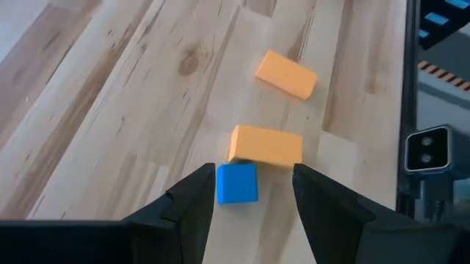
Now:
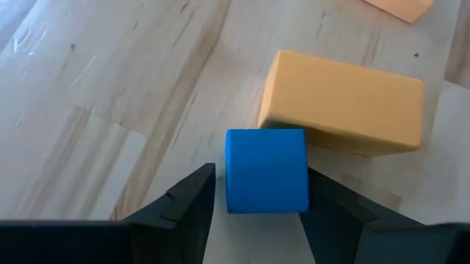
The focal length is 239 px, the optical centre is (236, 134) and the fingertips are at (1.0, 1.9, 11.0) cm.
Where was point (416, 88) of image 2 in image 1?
[299, 140]
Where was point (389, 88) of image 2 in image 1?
[288, 141]
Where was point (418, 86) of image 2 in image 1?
[300, 140]
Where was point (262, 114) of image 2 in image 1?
[231, 154]
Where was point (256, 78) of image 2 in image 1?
[226, 133]
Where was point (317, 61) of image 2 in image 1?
[256, 130]
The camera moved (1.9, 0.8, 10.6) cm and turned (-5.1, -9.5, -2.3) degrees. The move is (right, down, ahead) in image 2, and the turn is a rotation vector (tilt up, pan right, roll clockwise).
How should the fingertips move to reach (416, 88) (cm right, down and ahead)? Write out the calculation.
Match in image 1: (299, 140)
Lens distortion: small
Corrected for the turn = (299, 140) rotated by (5.1, 9.5, 2.3) degrees = (344, 122)
Disparity in x = 344 - 416 = -72 px
Pixels from centre = 344 - 236 = 108 px
Depth = (focal length * move right - pixels from centre * move ahead) / disparity = (239 * 1.9 - 108 * 10.6) / (-72) = (454.1 - 1144.8) / (-72) = -690.7 / (-72) = 9.6 cm
Right of the camera = (x - centre x) * depth / focal length = (416 - 236) * 9.6 / 239 = 7.2 cm
Down from the camera = (y - centre y) * depth / focal length = (88 - 134) * 9.6 / 239 = -1.8 cm
Offset = (right, down, depth) - fingertips = (7.2, -1.8, 9.6) - (1.0, 1.9, 11.0) = (6.2, -3.7, -1.4) cm
Would the fingertips close on that exact spot? no
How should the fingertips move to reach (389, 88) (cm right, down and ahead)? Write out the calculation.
Match in image 1: (288, 141)
Lens distortion: small
Corrected for the turn = (288, 141) rotated by (5.1, 9.5, 2.3) degrees = (332, 122)
Disparity in x = 332 - 389 = -57 px
Pixels from centre = 332 - 236 = 96 px
Depth = (focal length * move right - pixels from centre * move ahead) / disparity = (239 * 1.9 - 96 * 10.6) / (-57) = (454.1 - 1017.6) / (-57) = -563.5 / (-57) = 9.9 cm
Right of the camera = (x - centre x) * depth / focal length = (389 - 236) * 9.9 / 239 = 6.3 cm
Down from the camera = (y - centre y) * depth / focal length = (88 - 134) * 9.9 / 239 = -1.9 cm
Offset = (right, down, depth) - fingertips = (6.3, -1.9, 9.9) - (1.0, 1.9, 11.0) = (5.3, -3.8, -1.1) cm
Would the fingertips close on that exact spot? no
